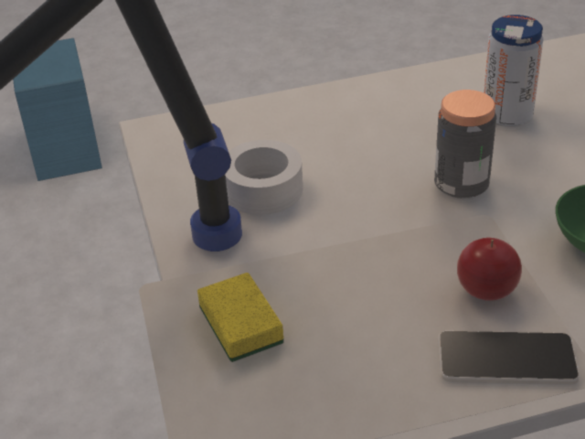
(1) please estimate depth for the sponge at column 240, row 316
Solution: 1.16 m
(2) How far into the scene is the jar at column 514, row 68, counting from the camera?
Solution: 1.42 m
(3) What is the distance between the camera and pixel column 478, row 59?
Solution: 1.65 m
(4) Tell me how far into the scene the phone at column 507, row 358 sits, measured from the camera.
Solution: 1.12 m
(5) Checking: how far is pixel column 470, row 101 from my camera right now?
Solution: 1.30 m
